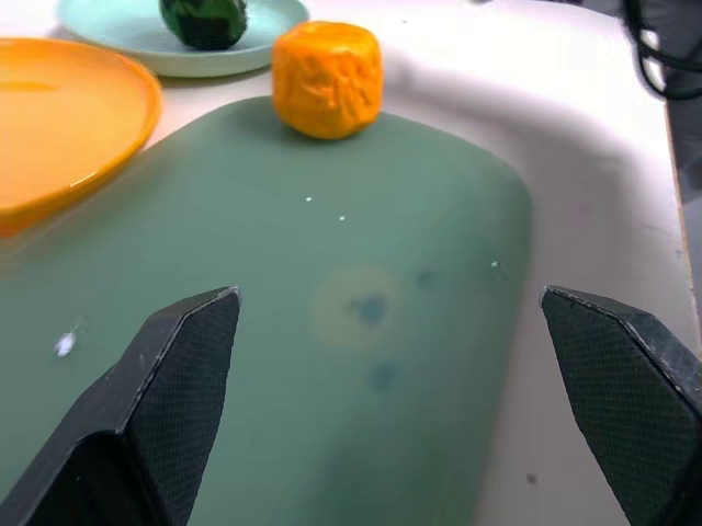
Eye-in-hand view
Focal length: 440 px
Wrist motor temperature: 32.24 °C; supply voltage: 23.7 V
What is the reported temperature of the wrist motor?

32.24 °C

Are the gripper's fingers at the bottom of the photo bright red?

No, the gripper's fingers are black.

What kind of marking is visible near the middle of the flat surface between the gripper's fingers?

Spots

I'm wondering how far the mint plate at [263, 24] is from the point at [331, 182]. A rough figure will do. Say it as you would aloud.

twenty-four centimetres

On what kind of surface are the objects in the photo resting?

They are on a white table that is partly covered by a green mat.

